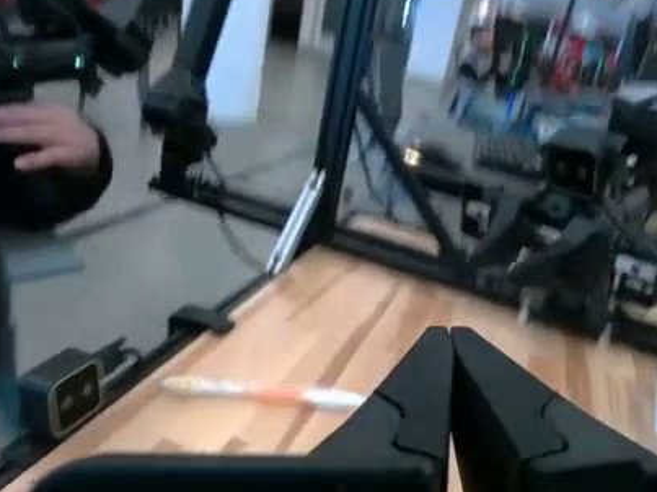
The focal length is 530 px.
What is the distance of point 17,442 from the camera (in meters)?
0.386

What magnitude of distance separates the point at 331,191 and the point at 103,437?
440 mm

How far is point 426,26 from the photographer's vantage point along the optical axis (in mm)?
4198

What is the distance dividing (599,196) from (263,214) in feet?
1.772

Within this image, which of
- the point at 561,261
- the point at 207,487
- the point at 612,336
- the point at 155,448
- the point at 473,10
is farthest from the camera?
the point at 473,10

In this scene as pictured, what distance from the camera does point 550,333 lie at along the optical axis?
25.69 inches

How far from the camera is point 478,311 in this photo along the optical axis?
0.674 meters

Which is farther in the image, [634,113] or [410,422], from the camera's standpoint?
[634,113]

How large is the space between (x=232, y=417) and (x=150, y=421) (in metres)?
0.061

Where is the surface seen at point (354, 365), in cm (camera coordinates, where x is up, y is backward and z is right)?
(-12.1, -52.9, 2.8)

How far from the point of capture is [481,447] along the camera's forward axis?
0.245ft

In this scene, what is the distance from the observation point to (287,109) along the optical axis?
4.593 metres

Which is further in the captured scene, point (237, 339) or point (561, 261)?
point (237, 339)

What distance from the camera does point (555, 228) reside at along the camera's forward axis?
15.83 inches

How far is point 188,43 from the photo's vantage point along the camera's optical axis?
777mm

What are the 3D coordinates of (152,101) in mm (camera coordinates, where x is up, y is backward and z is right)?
(203, -786, -244)

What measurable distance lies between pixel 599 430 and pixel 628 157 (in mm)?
416

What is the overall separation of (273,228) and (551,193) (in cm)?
48.0

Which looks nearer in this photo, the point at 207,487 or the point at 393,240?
the point at 207,487

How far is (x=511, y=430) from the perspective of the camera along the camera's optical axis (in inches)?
2.42

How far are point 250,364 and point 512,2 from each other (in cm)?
405.0

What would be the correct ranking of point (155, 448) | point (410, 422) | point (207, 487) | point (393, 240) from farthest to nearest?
point (393, 240) → point (155, 448) → point (410, 422) → point (207, 487)

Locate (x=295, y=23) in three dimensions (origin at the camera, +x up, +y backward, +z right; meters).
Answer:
(1.943, -4.727, -0.267)
